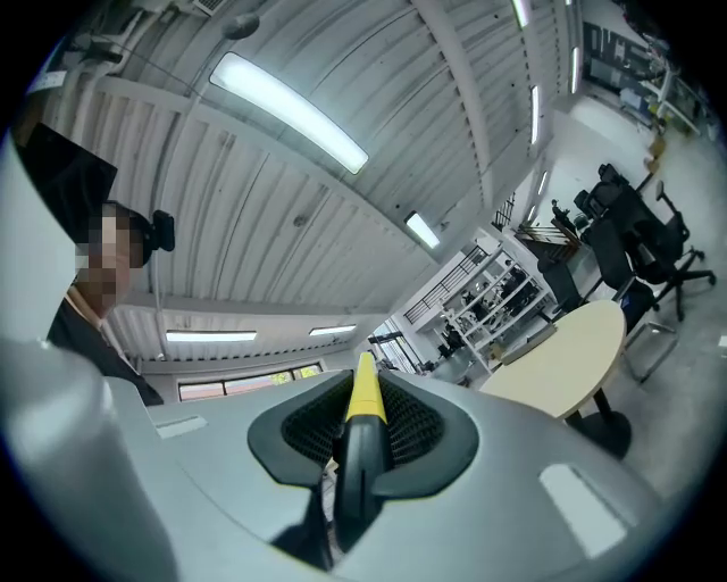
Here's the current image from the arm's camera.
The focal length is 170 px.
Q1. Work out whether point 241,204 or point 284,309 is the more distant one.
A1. Point 284,309.

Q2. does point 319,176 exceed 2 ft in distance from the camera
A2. Yes.

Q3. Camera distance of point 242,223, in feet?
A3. Approx. 4.6 ft.

